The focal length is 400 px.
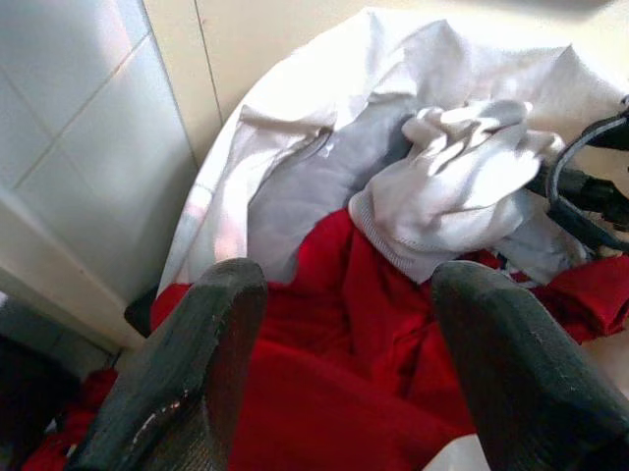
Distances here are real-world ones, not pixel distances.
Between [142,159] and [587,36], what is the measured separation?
460mm

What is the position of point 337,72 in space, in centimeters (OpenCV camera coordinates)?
(1.4, -13.6, 32.1)

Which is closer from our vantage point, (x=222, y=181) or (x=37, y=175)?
(x=222, y=181)

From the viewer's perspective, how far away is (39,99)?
0.315 meters

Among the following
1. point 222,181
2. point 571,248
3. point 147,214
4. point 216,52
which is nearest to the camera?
point 222,181

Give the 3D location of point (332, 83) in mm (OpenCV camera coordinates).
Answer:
(10, -126, 320)

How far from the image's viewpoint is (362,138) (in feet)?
1.242

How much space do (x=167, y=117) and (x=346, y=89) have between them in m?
0.265

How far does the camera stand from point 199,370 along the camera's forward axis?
59 mm

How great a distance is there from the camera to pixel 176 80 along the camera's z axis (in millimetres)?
473

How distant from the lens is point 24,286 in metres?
0.505

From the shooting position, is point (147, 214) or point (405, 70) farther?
point (147, 214)

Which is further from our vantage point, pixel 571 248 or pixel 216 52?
pixel 216 52

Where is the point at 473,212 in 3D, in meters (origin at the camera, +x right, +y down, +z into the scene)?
(0.113, -0.019, 0.293)

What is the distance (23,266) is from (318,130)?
363 millimetres

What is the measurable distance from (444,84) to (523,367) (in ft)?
1.119

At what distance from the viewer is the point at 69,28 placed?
324 mm

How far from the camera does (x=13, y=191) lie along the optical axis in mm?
314

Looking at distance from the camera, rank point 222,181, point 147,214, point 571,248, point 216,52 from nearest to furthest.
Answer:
point 222,181
point 571,248
point 216,52
point 147,214

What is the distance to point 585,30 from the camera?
1.017ft

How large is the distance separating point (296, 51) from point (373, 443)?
0.274 metres

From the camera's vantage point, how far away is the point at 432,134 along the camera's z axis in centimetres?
32.1

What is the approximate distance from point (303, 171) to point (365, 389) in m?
0.223
